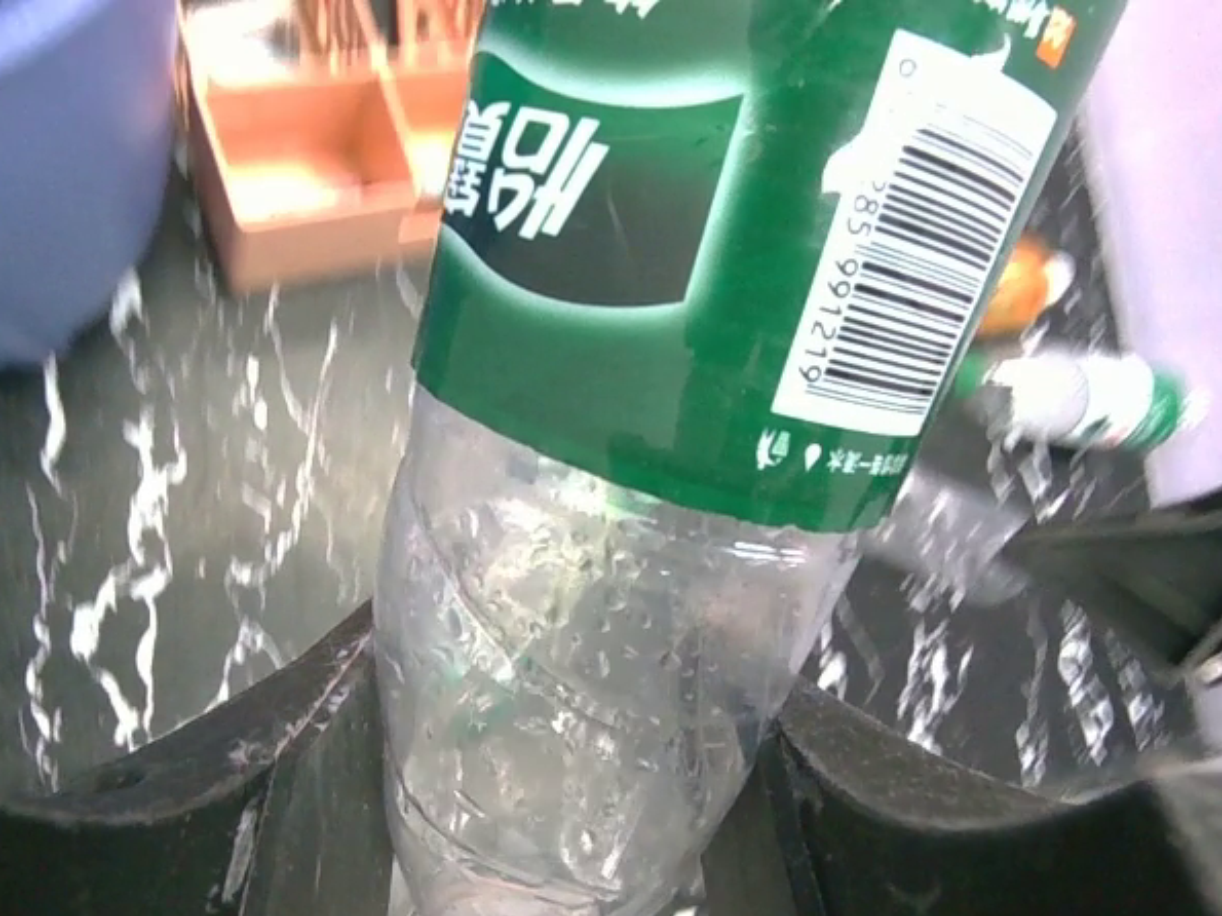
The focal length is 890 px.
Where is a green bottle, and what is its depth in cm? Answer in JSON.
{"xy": [748, 169], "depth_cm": 6.6}
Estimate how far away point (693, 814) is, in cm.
9.2
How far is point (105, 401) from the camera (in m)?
0.423
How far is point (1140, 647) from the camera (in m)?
0.349
